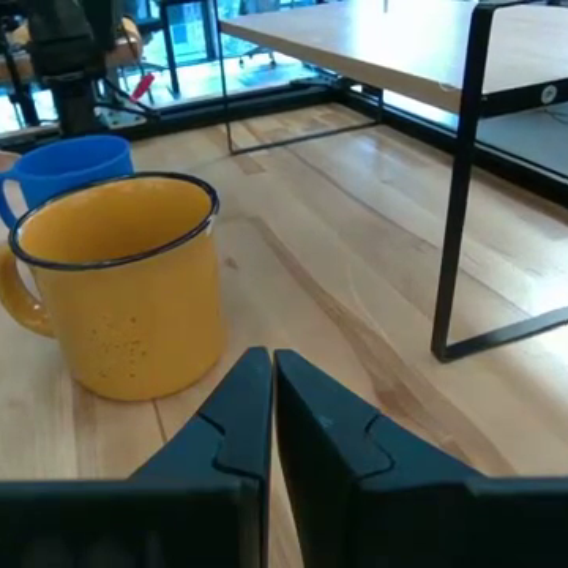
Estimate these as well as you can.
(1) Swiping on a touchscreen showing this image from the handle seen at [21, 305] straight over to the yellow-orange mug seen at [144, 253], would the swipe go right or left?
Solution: Right
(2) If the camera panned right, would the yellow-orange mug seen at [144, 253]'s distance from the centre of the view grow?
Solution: Yes
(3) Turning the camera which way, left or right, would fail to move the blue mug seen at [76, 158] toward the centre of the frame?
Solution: Right
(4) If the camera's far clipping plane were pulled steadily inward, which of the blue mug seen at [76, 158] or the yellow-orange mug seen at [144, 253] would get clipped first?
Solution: The blue mug
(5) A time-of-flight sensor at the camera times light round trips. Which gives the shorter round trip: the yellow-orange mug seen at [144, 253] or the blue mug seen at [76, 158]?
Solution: The yellow-orange mug
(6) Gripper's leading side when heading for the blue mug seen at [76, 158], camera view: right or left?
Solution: Left
